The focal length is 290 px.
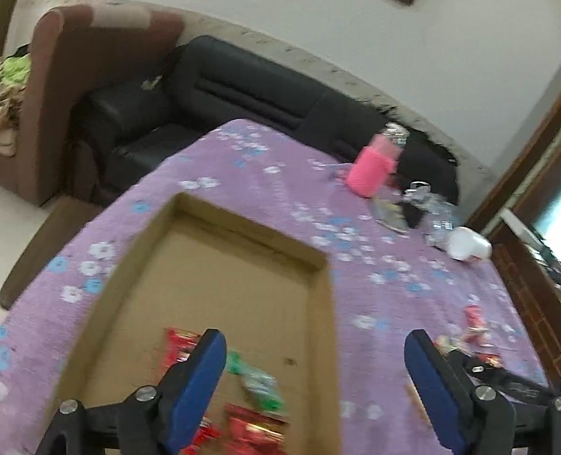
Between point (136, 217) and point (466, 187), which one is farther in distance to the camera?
point (466, 187)

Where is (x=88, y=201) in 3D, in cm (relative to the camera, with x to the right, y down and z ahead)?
(-92.7, -14.7, 118.7)

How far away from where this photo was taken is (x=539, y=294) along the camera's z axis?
885 millimetres

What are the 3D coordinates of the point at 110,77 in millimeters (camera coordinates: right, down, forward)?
(-805, -709, 1066)

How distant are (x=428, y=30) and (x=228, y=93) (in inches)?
48.59

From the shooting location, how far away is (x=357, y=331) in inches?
13.05

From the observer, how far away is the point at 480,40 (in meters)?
1.239

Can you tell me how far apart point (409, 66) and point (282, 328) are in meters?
1.756

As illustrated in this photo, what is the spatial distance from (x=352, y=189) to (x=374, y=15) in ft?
4.502

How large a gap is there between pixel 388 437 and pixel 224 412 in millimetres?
171

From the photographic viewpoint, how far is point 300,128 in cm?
148.1

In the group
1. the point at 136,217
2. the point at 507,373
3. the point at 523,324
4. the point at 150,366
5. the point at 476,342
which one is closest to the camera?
the point at 507,373

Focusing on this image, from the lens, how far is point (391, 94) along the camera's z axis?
1.562 m

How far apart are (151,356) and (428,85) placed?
189.9cm

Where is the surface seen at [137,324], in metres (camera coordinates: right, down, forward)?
(-0.125, 0.079, 0.222)

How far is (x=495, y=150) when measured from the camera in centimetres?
159.2

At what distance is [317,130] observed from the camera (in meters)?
1.489

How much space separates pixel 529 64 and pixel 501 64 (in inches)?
10.13

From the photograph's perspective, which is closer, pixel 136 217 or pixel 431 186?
pixel 136 217

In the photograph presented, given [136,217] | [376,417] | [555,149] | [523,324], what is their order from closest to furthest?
[376,417] → [136,217] → [523,324] → [555,149]

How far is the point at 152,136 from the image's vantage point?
1.218m

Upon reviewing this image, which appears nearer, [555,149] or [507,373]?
[507,373]

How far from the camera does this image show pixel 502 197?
146.2 centimetres
